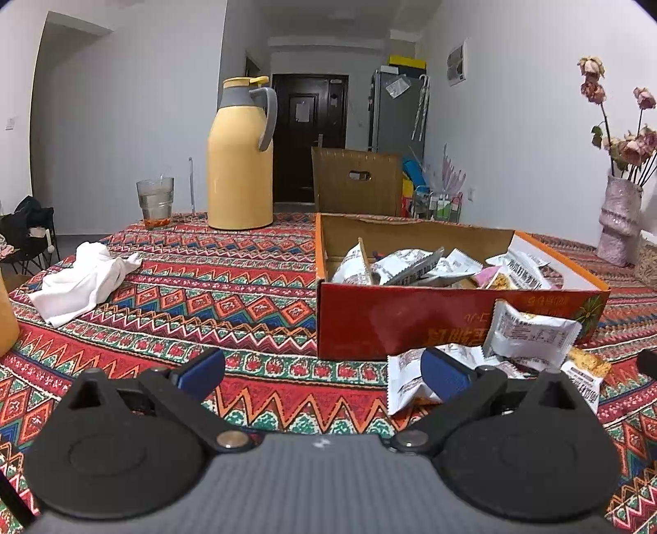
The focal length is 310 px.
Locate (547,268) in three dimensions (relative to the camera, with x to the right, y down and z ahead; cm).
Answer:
(31.1, -0.8, 34.5)

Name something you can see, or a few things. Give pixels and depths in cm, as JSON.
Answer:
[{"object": "white pack", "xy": [529, 335], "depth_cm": 20.6}, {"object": "desk", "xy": [230, 287], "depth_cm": 35.1}]

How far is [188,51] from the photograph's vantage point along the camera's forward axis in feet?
6.761

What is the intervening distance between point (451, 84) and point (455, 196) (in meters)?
0.988

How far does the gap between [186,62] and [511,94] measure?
103.52 inches

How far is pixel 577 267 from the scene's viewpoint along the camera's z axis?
0.288 meters

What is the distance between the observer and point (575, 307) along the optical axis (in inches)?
8.94

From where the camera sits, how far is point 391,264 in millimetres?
250

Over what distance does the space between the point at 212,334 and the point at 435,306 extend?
192 millimetres

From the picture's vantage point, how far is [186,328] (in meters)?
0.268

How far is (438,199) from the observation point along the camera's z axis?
6.435ft

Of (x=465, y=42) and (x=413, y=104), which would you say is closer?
(x=465, y=42)

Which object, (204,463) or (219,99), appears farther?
(219,99)

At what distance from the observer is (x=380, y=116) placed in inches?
108.06

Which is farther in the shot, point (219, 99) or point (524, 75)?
point (219, 99)

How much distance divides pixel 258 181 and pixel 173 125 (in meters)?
2.487

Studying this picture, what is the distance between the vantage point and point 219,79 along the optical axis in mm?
2222

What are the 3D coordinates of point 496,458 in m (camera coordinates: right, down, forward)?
(0.035, 0.037, 0.047)
